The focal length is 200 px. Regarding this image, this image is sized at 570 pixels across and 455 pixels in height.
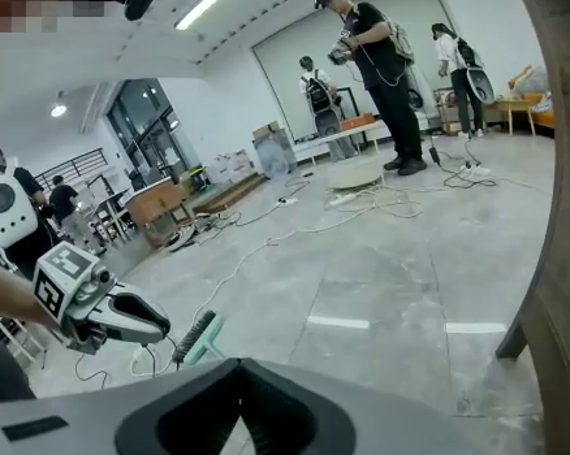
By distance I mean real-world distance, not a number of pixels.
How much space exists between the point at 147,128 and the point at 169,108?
124.2 centimetres

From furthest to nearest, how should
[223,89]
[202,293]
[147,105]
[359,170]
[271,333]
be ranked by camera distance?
[147,105] → [223,89] → [359,170] → [202,293] → [271,333]

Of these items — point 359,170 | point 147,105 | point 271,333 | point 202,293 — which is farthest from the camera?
point 147,105

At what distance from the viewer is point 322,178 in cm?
233.2

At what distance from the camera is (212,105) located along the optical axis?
4105 millimetres

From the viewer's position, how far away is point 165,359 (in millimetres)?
556

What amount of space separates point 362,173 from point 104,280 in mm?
1604

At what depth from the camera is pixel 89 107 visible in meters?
4.449

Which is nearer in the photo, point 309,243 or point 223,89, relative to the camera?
point 309,243

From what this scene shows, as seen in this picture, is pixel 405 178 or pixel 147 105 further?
pixel 147 105

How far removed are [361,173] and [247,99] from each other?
3527 millimetres

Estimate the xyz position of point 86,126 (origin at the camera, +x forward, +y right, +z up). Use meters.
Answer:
(5.305, -7.619, 4.645)

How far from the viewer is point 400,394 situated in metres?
0.332

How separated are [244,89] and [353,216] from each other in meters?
4.001

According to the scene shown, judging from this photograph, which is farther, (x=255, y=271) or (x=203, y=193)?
(x=203, y=193)

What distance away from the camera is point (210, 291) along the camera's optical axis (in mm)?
933

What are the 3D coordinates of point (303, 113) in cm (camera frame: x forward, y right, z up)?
(382.2, 43.5, 224.1)

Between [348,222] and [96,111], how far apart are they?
30.166ft

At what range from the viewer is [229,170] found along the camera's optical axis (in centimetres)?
394.4

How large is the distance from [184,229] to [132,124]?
642.4cm

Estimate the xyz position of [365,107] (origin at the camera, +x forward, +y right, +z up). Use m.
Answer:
(3.375, 1.477, 2.145)

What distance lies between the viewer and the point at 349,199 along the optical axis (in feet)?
4.716

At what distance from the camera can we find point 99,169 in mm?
5910
